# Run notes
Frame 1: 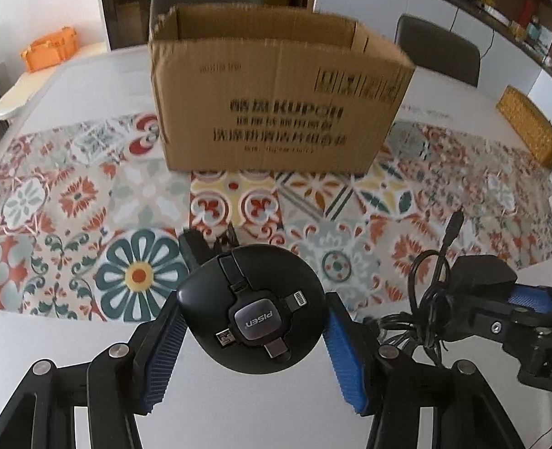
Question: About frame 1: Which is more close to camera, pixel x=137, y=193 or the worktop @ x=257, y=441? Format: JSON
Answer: {"answer": "worktop @ x=257, y=441"}

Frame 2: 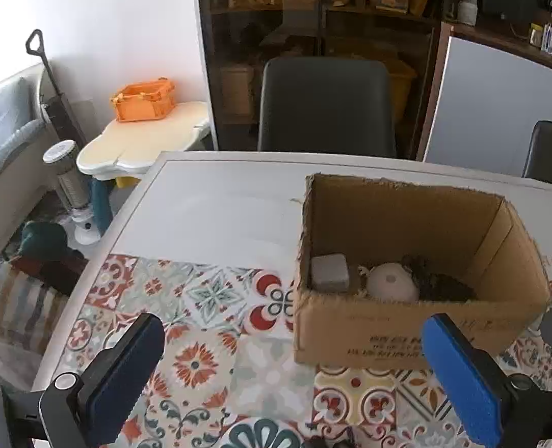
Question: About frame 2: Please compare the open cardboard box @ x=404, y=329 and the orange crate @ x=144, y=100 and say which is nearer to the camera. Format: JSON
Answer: {"answer": "open cardboard box"}

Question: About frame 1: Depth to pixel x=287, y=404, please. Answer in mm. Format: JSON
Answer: {"answer_mm": 187}

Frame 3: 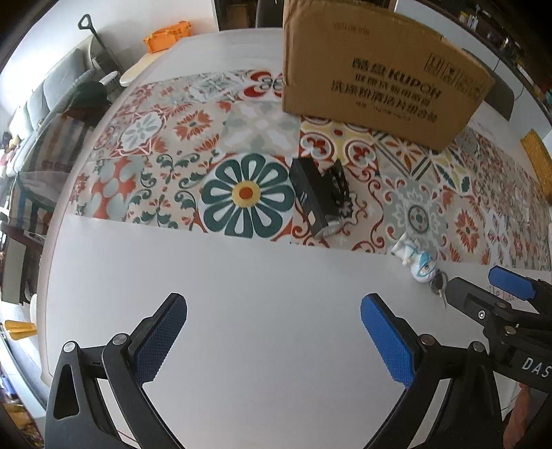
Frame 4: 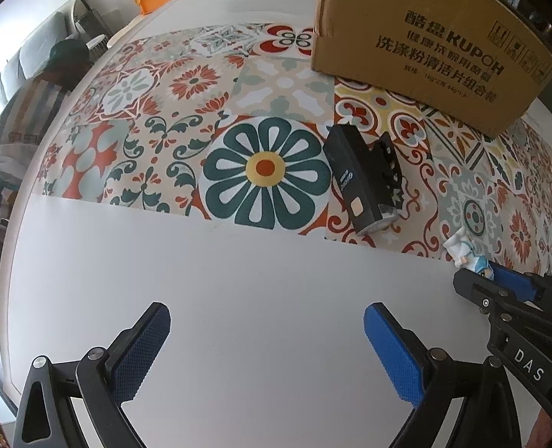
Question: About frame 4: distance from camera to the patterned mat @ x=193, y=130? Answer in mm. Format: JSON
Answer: {"answer_mm": 175}

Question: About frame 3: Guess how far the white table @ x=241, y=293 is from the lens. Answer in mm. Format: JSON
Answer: {"answer_mm": 170}

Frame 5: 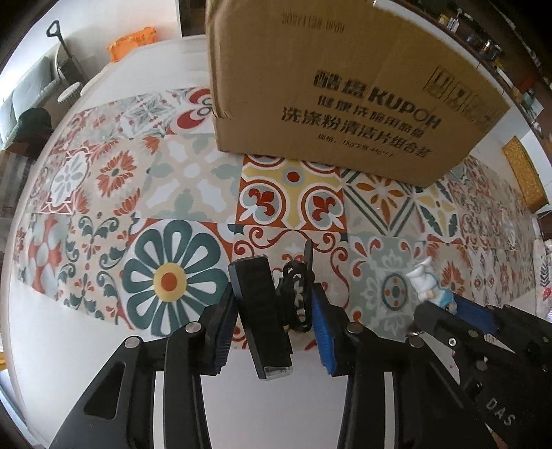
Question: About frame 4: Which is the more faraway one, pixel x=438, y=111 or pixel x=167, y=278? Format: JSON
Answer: {"answer": "pixel x=438, y=111"}

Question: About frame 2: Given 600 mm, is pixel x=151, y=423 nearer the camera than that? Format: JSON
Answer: {"answer": true}

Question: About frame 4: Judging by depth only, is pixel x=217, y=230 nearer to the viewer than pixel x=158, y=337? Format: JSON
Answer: {"answer": false}

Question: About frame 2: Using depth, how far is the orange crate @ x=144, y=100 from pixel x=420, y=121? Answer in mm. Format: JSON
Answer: {"answer_mm": 1201}

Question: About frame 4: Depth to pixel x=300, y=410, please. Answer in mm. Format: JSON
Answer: {"answer_mm": 114}

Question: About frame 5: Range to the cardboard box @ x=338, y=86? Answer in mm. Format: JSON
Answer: {"answer_mm": 106}

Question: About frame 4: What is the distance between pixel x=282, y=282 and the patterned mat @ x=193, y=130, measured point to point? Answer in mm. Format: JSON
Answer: {"answer_mm": 138}

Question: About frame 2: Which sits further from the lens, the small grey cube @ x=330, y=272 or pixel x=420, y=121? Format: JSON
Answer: {"answer": "pixel x=420, y=121"}

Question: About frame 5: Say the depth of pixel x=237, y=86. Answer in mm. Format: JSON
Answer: {"answer_mm": 111}

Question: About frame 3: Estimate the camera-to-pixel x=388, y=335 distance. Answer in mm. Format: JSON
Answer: {"answer_mm": 75}

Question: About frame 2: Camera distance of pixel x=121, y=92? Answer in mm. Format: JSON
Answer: {"answer_mm": 1380}

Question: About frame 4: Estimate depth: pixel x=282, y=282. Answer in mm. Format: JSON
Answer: {"answer_mm": 139}

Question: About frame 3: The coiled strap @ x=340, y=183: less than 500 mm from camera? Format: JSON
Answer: {"answer": true}

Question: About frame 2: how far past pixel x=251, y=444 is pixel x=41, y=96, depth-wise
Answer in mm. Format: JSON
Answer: {"answer_mm": 1097}

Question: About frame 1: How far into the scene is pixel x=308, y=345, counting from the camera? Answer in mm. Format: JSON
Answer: {"answer_mm": 100}

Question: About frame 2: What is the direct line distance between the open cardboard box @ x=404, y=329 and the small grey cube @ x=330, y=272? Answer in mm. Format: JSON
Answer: {"answer_mm": 143}

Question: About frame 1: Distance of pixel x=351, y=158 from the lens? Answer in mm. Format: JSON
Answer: {"answer_mm": 298}

